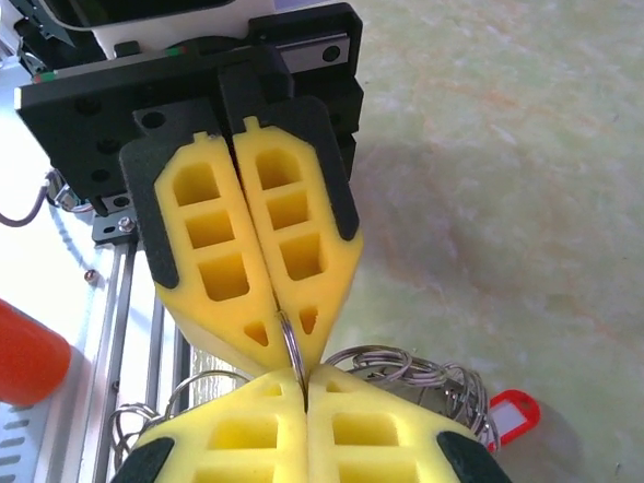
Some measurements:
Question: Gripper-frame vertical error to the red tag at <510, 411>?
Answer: 11.9 centimetres down.

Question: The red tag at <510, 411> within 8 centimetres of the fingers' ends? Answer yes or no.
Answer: No.

